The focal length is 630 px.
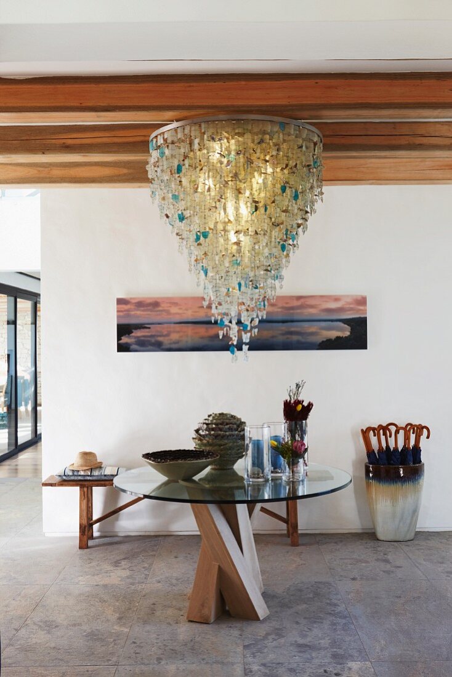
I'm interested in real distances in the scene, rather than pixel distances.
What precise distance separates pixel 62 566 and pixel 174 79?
3.05m

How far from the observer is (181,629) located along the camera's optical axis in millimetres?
3180

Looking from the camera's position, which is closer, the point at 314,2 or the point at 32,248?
the point at 314,2

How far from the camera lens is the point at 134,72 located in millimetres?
3006

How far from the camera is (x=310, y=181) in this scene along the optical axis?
314cm

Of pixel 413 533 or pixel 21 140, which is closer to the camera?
pixel 21 140

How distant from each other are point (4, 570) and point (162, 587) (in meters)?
1.11

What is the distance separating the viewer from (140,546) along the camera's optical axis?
14.7 ft

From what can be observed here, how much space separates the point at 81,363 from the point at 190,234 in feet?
6.46

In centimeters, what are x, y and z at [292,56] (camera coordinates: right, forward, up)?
(28, 265, 119)

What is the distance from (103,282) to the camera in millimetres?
4793

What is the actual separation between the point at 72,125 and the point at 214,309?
57.0 inches

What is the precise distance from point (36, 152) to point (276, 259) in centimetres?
164

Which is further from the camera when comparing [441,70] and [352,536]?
[352,536]

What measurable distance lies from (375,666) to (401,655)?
0.58 ft

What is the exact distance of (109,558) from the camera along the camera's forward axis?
4230 mm

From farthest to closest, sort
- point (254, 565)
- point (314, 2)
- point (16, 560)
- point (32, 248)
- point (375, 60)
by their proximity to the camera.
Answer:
point (32, 248) → point (16, 560) → point (254, 565) → point (375, 60) → point (314, 2)

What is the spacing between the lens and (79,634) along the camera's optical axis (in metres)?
3.13

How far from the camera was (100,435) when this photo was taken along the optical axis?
15.7 feet

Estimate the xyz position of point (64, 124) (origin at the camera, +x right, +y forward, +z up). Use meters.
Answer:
(-0.95, 3.70, 1.26)

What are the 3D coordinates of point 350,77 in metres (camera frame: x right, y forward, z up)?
(0.58, 2.96, 1.22)

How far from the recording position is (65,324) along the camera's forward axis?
4789mm

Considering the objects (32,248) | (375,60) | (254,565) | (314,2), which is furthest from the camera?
(32,248)
